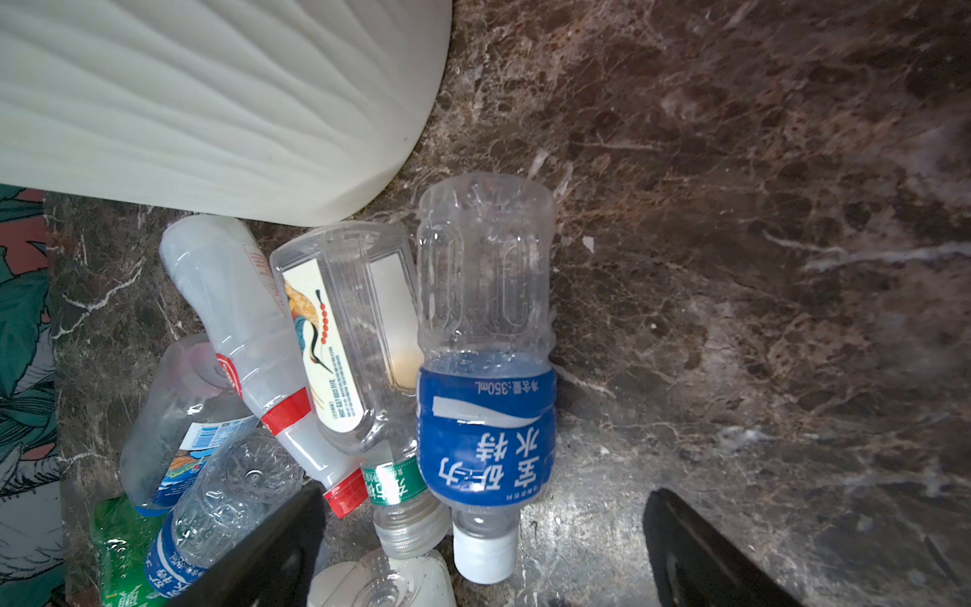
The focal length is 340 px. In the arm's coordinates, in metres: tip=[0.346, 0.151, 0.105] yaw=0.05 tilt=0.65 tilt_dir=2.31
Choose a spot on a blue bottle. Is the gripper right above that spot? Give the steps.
Blue bottle: pixel (486, 367)
Going straight down, the gripper lands at: (529, 455)
Error right in the image ≈ -0.014 m
Error up in the image ≈ 0.032 m
Image right, in the arm's axes = (cos(yaw), sin(yaw)) = (cos(0.05), sin(0.05)) = (0.999, 0.050)
Image up, in the arm's axes = (-sin(yaw), cos(yaw)) = (-0.050, 0.999)
Move = error right × image right + error up × image up = -0.014 × (0.999, 0.050) + 0.032 × (-0.050, 0.999) = (-0.016, 0.031) m
Goal = tip + move = (0.346, 0.151) + (-0.016, 0.031) = (0.330, 0.182) m
Length of the move = √((-0.016)² + 0.031²) = 0.035 m
Lined up (within 0.02 m)? 0.035 ≥ 0.02, so no
